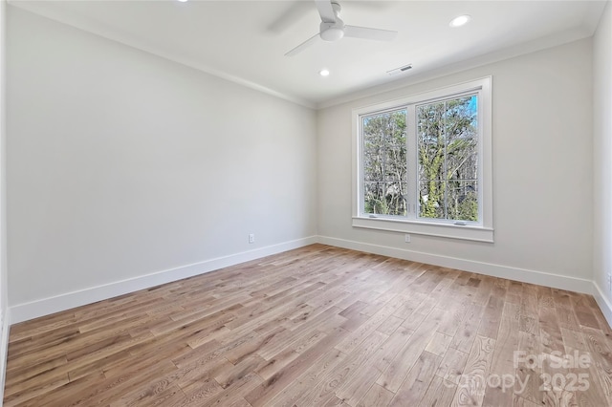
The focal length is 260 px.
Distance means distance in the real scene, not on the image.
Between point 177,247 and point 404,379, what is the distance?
9.10 feet

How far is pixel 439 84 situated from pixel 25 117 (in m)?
4.56

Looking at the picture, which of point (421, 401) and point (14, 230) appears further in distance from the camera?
point (14, 230)

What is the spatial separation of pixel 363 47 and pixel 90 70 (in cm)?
285

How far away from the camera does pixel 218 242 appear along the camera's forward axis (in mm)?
3621

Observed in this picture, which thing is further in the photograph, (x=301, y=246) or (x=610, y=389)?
(x=301, y=246)

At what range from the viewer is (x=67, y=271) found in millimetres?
2443

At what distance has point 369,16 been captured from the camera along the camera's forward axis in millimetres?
2424

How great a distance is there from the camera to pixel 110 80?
266cm

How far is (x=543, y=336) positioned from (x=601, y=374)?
0.40 meters

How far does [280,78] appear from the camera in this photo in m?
3.82

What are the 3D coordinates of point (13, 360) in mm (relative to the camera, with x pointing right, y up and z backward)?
(-1934, -1041, -1722)

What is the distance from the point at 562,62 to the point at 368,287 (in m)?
3.16

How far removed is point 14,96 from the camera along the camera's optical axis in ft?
7.16

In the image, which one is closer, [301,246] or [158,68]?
[158,68]

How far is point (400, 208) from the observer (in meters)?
4.17

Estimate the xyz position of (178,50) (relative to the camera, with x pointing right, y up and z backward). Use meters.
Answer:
(-1.47, 1.76, -2.99)

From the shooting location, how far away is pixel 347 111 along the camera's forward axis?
4.66 meters

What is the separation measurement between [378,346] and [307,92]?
389 cm

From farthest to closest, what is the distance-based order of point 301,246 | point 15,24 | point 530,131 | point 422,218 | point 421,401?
point 301,246, point 422,218, point 530,131, point 15,24, point 421,401

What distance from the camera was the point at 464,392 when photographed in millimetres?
1419

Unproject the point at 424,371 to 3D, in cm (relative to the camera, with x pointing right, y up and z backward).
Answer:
(72, -103, -159)

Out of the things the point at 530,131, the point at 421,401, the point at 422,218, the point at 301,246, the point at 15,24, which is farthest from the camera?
the point at 301,246
